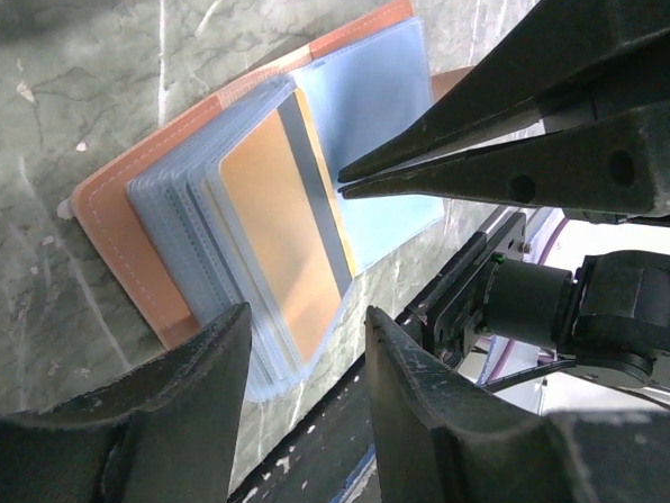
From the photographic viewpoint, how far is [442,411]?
0.234 feet

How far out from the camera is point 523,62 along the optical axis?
0.391ft

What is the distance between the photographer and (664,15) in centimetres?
9.0

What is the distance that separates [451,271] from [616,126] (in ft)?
0.844

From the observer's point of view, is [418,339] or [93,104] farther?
[418,339]

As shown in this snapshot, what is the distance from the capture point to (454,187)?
0.487ft

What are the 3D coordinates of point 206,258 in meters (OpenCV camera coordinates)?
(-0.037, 0.002, 0.138)

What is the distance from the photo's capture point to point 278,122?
0.507 feet

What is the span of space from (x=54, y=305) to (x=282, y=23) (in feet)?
0.396

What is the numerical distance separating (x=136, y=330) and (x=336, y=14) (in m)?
0.144

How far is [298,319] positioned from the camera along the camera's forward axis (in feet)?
0.568

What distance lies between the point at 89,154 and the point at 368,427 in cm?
22.1

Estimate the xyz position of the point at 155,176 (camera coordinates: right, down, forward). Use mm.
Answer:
(-48, -20, 129)

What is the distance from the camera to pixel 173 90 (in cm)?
14.3

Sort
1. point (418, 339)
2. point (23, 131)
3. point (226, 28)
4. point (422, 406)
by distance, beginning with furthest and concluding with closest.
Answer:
point (418, 339) > point (226, 28) > point (23, 131) > point (422, 406)

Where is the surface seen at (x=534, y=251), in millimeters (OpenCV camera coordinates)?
(215, 0, 526)

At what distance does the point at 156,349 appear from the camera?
6.06 inches

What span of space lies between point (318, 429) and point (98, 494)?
0.198 meters

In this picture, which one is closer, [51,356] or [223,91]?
[51,356]

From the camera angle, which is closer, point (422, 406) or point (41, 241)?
point (422, 406)

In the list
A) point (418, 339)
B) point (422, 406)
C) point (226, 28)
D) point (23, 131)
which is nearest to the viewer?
point (422, 406)

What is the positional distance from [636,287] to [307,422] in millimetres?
228

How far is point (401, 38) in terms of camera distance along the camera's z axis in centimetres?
20.9
